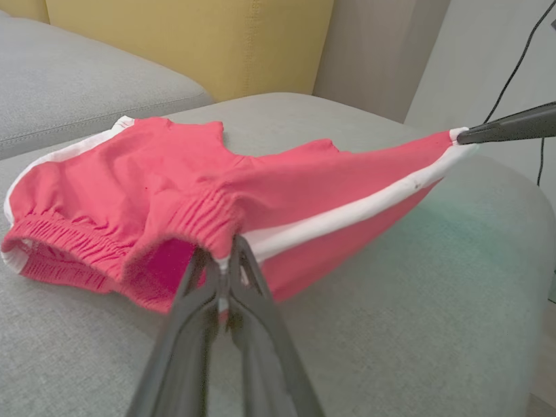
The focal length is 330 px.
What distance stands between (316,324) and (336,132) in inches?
14.70

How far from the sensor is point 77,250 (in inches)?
6.53

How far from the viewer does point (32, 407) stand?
136 mm

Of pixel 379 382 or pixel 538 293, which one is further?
pixel 538 293

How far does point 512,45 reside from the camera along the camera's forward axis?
91.1 cm

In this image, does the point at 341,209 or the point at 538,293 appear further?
the point at 538,293

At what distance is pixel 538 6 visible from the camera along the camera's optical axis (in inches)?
33.60

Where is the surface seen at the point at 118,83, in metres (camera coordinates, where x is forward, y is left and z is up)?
(0.605, 0.306, 0.242)

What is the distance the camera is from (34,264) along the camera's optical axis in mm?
187

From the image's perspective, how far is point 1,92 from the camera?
0.484 m

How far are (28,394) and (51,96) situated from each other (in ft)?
1.757

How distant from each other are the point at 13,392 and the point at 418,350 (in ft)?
0.795

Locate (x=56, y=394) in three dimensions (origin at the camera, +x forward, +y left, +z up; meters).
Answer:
(0.143, 0.108, -0.093)

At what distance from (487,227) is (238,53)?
580 mm

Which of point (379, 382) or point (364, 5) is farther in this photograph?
point (364, 5)

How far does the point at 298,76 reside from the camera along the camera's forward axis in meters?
0.868

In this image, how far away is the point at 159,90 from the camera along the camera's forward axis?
638 mm

